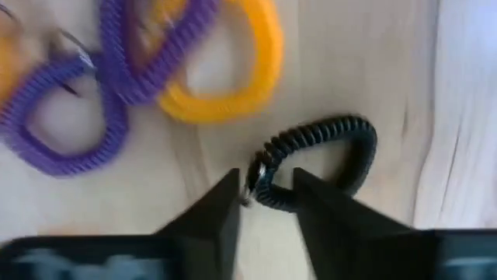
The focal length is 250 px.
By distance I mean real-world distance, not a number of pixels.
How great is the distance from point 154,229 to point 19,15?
0.100 metres

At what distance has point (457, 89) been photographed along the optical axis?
0.103m

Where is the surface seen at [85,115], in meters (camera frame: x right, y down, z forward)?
(-0.065, -0.009, 0.101)

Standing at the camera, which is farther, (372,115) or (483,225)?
(483,225)

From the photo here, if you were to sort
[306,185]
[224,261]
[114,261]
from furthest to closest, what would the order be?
1. [306,185]
2. [224,261]
3. [114,261]

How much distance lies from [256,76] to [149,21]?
4.3cm

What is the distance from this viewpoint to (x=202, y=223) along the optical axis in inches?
2.42

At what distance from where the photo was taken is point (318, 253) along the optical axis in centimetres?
7.9

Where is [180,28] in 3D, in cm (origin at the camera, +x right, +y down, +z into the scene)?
(-2.2, -3.6, 8.3)

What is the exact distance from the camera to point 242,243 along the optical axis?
0.128 m

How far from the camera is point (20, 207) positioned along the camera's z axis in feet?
0.380

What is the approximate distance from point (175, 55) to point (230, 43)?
0.021 meters

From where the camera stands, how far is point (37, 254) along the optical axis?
3.5 cm

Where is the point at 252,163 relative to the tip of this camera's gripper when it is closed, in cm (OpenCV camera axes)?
(-0.8, -0.8, 0.1)

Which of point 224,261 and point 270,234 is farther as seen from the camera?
point 270,234

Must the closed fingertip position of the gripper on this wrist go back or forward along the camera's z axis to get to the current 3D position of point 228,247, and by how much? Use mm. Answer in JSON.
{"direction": "back", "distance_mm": 39}

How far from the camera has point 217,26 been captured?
0.298 ft

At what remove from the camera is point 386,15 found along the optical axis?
0.092m

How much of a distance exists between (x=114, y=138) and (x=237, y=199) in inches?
2.16

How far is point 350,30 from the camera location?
0.307 feet

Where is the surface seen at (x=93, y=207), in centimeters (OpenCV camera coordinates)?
(-7.2, 3.2, 11.7)

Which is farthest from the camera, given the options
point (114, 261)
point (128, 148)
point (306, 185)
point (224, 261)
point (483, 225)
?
point (483, 225)

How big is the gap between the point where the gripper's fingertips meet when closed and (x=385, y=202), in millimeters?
59

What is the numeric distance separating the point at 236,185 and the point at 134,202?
58mm

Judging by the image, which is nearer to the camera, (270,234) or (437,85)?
(437,85)

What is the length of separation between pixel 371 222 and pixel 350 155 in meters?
0.053

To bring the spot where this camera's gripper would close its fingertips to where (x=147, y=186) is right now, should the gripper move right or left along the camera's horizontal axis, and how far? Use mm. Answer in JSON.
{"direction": "left", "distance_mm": 55}
